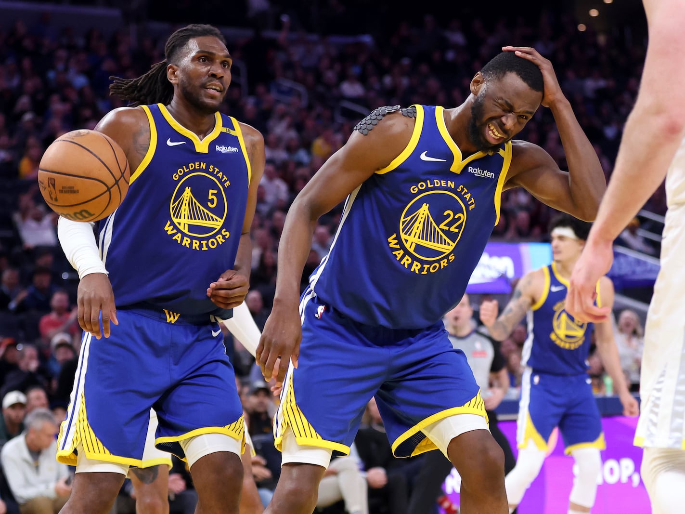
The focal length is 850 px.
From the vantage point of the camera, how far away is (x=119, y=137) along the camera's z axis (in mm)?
3648

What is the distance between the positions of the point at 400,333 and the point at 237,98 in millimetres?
13491

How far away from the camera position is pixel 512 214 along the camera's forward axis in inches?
597

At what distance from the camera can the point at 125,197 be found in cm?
364

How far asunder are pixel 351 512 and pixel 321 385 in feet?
12.8

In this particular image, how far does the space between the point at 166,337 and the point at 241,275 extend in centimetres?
42

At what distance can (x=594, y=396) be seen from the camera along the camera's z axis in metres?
6.97

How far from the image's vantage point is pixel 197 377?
11.9 ft

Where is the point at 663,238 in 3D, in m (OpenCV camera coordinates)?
(0.91, -0.05, 2.41)

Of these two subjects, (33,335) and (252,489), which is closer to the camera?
(252,489)

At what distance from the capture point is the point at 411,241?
3.44 meters

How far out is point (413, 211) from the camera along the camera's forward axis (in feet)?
11.3

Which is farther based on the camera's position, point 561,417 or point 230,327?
point 561,417

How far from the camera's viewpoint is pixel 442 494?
676cm

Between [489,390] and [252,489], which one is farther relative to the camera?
[489,390]

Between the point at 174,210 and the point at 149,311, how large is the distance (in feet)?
1.45

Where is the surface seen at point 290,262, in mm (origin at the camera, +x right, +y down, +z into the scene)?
(-195, 22, 3232)

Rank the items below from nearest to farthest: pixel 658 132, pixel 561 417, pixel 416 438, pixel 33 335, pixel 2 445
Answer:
pixel 658 132
pixel 416 438
pixel 561 417
pixel 2 445
pixel 33 335

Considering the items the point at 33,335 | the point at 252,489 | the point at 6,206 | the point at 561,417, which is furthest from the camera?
the point at 6,206

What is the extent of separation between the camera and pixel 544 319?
21.7 ft

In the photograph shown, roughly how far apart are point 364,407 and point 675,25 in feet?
6.34

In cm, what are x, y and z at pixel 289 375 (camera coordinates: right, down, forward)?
(-22, 48, 348)

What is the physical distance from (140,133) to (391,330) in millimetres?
1368
